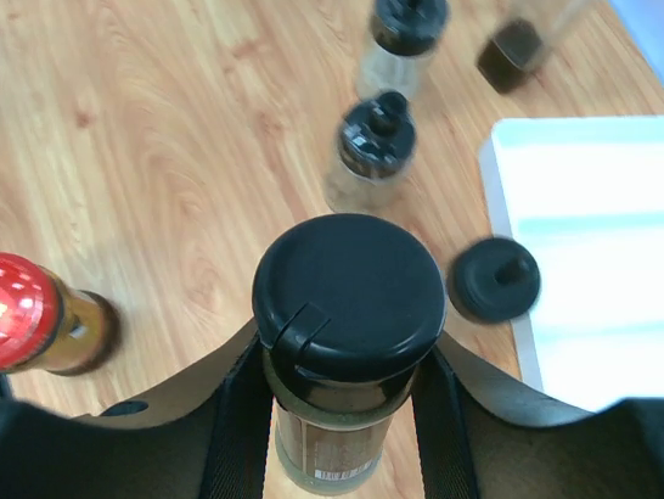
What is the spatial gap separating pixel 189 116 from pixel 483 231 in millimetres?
300

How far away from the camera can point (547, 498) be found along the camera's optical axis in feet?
0.169

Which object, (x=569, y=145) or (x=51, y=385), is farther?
(x=569, y=145)

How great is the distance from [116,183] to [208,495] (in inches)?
15.97

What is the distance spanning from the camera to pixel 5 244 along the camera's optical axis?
402 millimetres

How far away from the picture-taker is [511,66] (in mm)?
456

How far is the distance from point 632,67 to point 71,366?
2.057 feet

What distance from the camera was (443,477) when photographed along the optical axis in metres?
0.093

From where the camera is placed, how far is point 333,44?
0.489 m

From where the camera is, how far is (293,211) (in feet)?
1.425

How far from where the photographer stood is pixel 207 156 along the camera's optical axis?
17.38 inches

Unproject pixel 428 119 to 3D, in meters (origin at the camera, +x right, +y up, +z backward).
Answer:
(0.098, 0.131, -0.476)

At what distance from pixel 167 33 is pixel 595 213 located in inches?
18.22

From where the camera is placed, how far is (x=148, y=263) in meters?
0.409

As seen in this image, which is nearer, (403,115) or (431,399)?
(431,399)

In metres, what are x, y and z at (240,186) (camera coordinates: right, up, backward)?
(-0.084, 0.057, -0.436)

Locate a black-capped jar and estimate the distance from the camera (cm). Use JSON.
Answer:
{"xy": [345, 290], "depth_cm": 9.6}

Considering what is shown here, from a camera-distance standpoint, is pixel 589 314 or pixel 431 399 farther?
pixel 589 314
